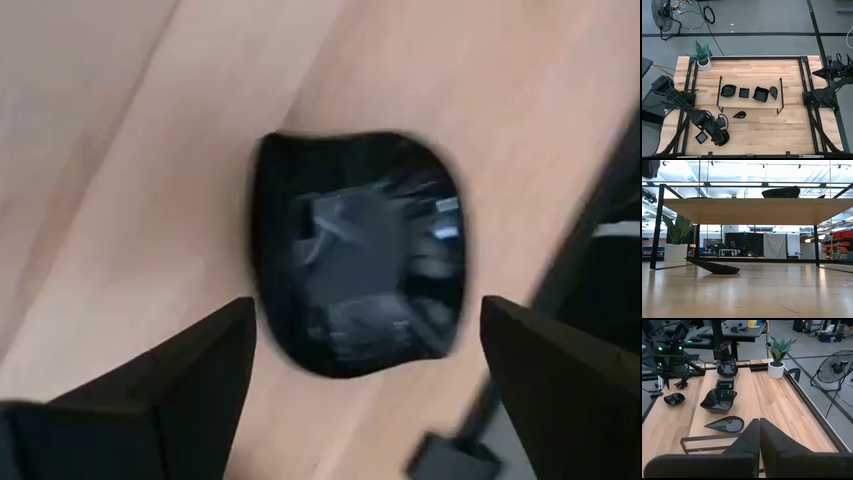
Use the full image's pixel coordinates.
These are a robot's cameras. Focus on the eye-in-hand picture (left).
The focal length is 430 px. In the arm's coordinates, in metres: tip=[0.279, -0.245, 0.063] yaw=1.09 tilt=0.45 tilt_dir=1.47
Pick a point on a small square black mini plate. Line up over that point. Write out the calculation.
Small square black mini plate: at (356, 247)
Going straight down, the gripper lands at: (316, 281)
Error right in the picture ≈ 0.015 m
Error up in the picture ≈ 0.010 m
Picture right, in the arm's axes = (cos(yaw), sin(yaw)) = (cos(1.09), sin(1.09)) = (0.462, 0.887)
Picture up, in the arm's axes = (-sin(yaw), cos(yaw)) = (-0.887, 0.462)
Move = error right × picture right + error up × picture up = 0.015 × (0.462, 0.887) + 0.010 × (-0.887, 0.462) = (-0.002, 0.018) m
Target = tip + move = (0.279, -0.245) + (-0.002, 0.018) = (0.277, -0.227) m
Distance to move = √((-0.002)² + 0.018²) = 0.018 m
Lined up before the move (within 0.02 m)? 0.018 < 0.02, so yes
